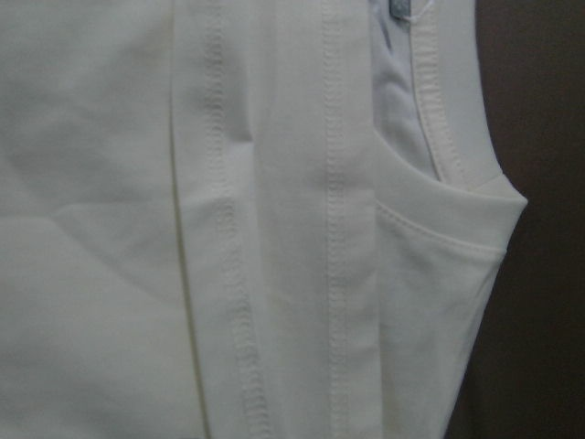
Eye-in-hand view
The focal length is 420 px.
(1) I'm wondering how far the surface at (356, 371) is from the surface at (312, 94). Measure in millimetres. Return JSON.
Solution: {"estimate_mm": 111}
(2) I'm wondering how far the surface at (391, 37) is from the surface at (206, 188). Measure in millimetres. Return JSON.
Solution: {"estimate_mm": 98}
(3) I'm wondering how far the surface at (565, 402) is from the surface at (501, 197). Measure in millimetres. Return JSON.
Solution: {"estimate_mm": 89}
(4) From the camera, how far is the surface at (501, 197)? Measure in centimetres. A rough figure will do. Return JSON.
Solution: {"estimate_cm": 17}
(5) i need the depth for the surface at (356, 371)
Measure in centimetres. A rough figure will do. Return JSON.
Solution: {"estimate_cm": 17}
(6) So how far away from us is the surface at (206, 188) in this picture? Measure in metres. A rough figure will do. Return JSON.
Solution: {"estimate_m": 0.17}
